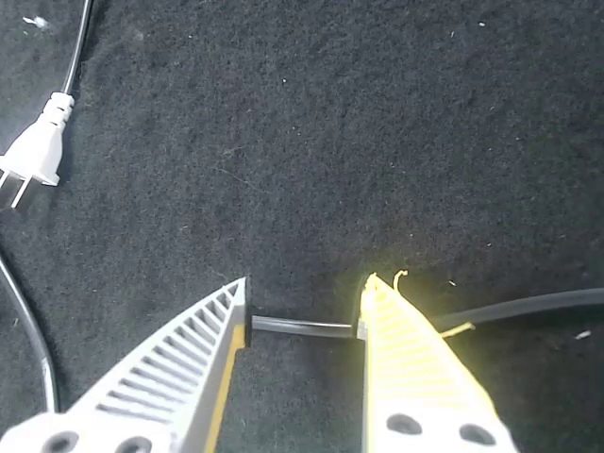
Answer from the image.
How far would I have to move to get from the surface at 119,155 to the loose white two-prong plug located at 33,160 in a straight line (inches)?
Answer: About 1.3 in
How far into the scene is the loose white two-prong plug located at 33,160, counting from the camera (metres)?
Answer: About 0.170 m
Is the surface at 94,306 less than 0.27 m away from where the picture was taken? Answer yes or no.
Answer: Yes
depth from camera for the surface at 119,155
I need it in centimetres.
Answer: About 17.4 cm
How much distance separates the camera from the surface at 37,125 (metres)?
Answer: About 0.177 m
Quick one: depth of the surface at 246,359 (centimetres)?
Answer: About 14.7 cm
